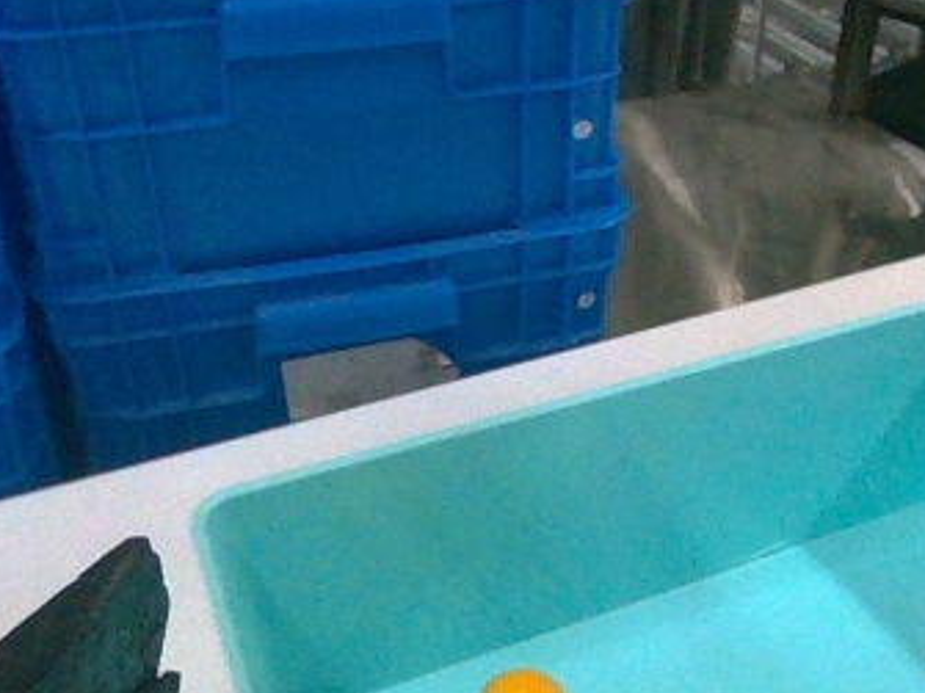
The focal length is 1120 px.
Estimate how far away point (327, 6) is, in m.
0.502
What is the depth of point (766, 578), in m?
0.440
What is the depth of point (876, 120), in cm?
158.4
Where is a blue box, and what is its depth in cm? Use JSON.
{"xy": [236, 109], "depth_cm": 52.6}
